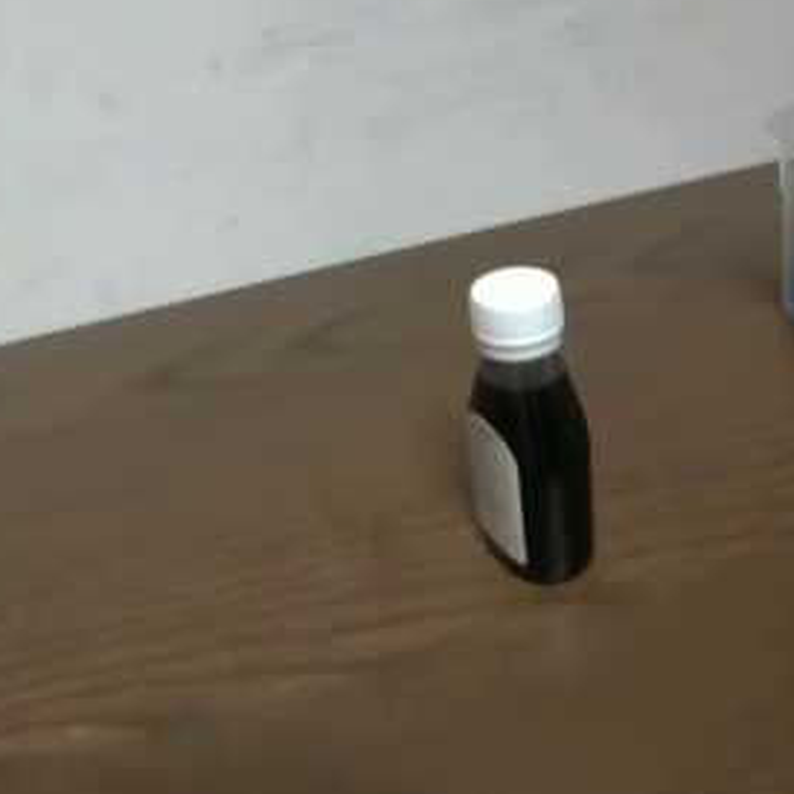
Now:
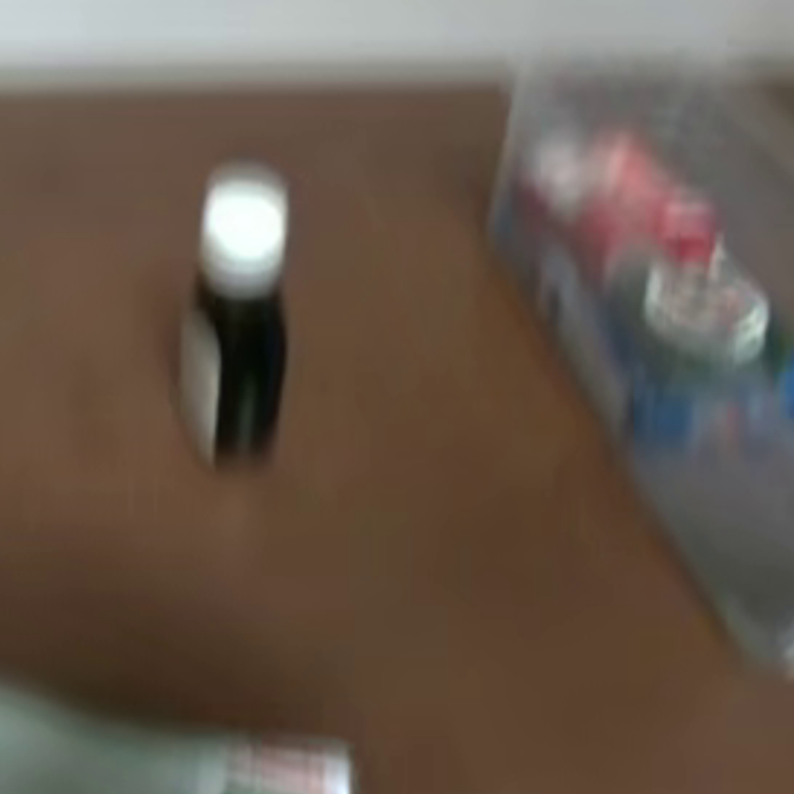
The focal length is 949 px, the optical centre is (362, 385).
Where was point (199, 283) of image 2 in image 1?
[478, 381]
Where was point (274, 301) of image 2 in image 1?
[562, 381]
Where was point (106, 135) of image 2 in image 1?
[368, 304]
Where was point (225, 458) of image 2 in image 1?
[540, 570]
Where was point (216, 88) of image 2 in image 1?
[467, 245]
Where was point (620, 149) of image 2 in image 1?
out of view
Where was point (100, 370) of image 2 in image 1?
[393, 509]
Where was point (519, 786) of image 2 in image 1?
out of view
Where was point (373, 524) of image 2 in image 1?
[732, 626]
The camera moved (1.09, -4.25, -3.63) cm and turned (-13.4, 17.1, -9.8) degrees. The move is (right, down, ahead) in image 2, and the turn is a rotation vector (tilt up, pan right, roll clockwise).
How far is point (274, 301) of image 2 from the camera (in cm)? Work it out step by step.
In image 1: (562, 381)
Lens distortion: small
Without the rotation = (562, 381) rotated by (13.4, -17.1, 9.8) degrees = (294, 167)
Shift in y = 167 − 301 = -134 px
Pixels from centre = 167 − 385 = -218 px
Depth = (focal length × move down − pixels from centre × move ahead) ÷ shift = (949 × (-4.25) − (-218) × (-3.63)) ÷ (-134) = (-4033.25 − 791.34) ÷ (-134) = -4824.59 ÷ (-134) = 36.0 cm
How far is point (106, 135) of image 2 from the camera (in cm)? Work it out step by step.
In image 1: (368, 304)
Lens distortion: small
Without the rotation = (368, 304) rotated by (13.4, -17.1, 9.8) degrees = (105, 39)
Shift in y = 39 − 135 = -96 px
Pixels from centre = 39 − 385 = -346 px
Depth = (focal length × move down − pixels from centre × move ahead) ÷ shift = (949 × (-4.25) − (-346) × (-3.63)) ÷ (-96) = (-4033.25 − 1255.98) ÷ (-96) = -5289.23 ÷ (-96) = 55.1 cm
